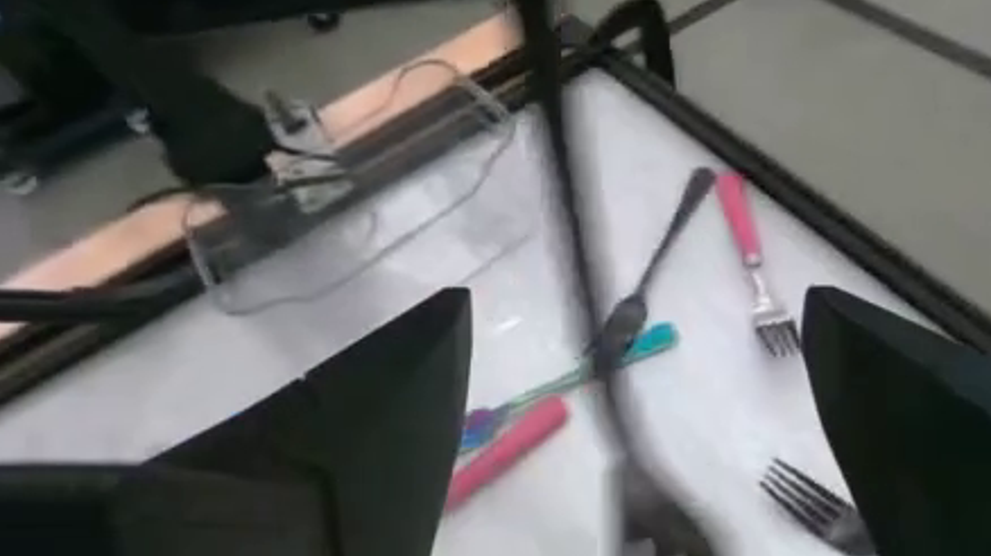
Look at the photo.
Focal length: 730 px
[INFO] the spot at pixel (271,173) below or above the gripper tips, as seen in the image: above
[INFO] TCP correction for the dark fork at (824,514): 14 cm right, 26 cm down
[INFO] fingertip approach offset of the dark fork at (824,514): 23 cm
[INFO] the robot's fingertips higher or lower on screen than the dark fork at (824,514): higher
